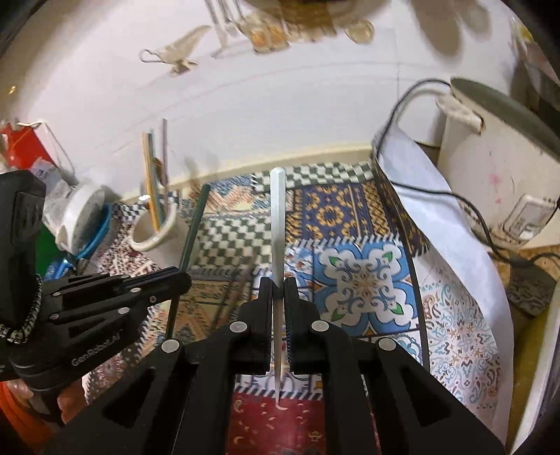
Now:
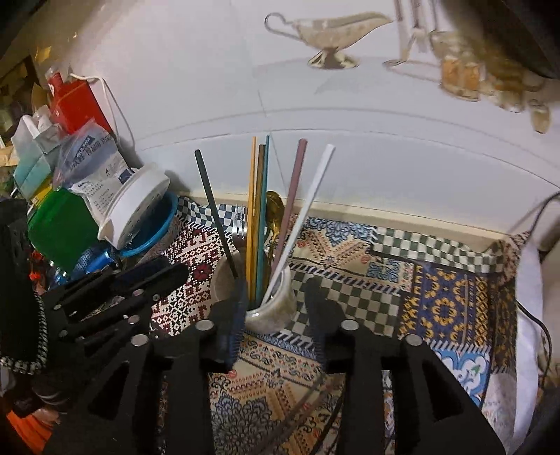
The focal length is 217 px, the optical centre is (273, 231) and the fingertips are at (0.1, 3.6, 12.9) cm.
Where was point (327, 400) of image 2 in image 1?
[235, 311]
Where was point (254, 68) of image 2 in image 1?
[137, 90]
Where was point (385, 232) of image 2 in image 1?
[262, 175]
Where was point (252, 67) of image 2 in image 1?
[136, 89]
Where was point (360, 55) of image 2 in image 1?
[197, 57]
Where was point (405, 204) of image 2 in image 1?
[270, 147]
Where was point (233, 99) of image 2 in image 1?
[130, 115]
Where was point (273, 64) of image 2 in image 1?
[149, 83]
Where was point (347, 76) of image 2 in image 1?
[193, 73]
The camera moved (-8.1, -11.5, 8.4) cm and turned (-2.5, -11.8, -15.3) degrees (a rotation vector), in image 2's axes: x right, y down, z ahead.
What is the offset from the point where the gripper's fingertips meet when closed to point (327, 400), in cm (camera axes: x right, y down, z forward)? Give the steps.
In image 1: (235, 311)
Lens distortion: too large to triangulate
Depth: about 19.1 cm
Right of the camera: about 6.3 cm
Down from the camera: about 19.9 cm
From the fingertips = (right, down, depth) - fingertips = (6.3, 19.9, 19.1) - (0.1, 3.6, 12.9) = (6.2, 16.3, 6.2) cm
Between the fingers? no
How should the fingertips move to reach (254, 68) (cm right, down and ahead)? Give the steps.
In image 1: (137, 90)
Lens distortion: too large to triangulate
Depth: about 20.2 cm
Right of the camera: about -2.3 cm
Down from the camera: about -19.3 cm
From the fingertips = (right, down, depth) - fingertips = (-2.3, -19.3, 20.2) - (0.1, 3.6, 12.9) = (-2.4, -22.9, 7.3) cm
Between the fingers? no
